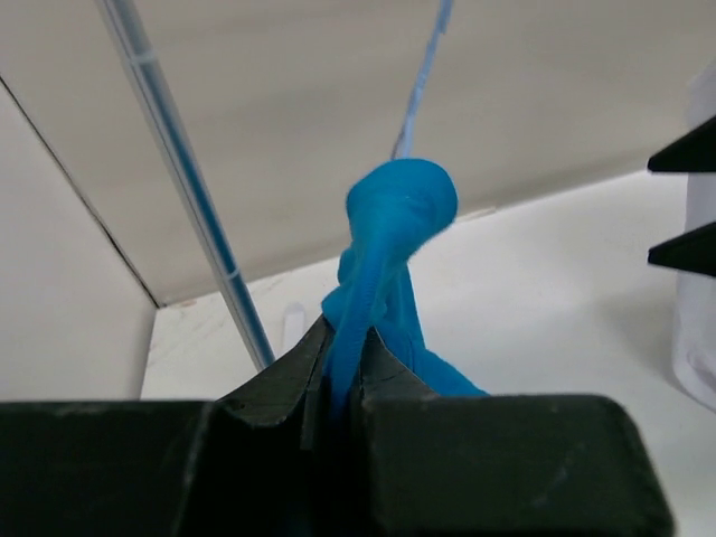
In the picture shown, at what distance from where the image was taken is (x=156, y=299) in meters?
0.784

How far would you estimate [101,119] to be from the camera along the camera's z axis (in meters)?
0.591

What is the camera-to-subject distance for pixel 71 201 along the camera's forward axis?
24.08 inches

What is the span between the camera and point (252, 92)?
617 millimetres

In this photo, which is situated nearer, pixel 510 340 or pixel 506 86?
pixel 510 340

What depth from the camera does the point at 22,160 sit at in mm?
533

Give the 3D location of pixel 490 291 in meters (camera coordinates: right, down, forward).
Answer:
(0.192, 0.025, 0.650)

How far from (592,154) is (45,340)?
0.909 meters

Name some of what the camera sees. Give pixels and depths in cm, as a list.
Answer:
- t-shirt (397, 206): 11.2 cm

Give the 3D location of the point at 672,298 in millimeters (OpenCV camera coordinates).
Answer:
(419, 31, 582)

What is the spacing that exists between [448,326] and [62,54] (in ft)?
1.987

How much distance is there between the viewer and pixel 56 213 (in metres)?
0.571

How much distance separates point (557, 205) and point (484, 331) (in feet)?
1.058

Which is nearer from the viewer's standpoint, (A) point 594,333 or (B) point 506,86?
(A) point 594,333

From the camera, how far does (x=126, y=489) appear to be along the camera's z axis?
0.030 meters

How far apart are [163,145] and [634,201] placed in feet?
2.473

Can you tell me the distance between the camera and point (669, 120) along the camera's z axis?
32.07 inches

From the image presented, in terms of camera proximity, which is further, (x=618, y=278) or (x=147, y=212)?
(x=147, y=212)
